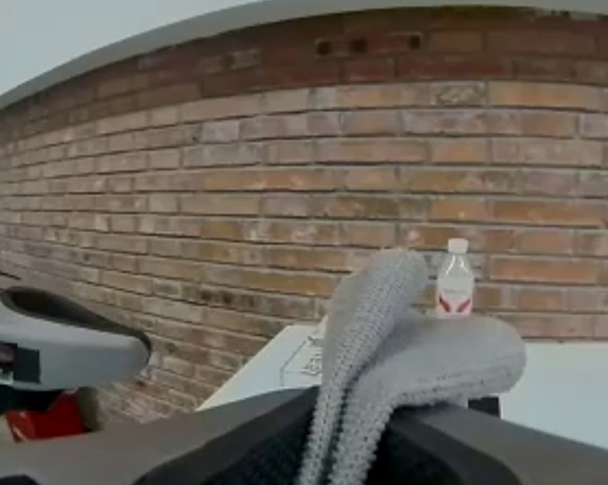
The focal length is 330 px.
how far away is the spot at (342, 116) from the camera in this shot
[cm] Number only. 67.0
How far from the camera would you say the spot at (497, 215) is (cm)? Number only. 58.6
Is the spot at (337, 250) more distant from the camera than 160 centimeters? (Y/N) N
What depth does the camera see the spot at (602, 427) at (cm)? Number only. 32.2
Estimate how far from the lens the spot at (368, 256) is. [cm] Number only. 68.9
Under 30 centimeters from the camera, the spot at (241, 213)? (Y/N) N
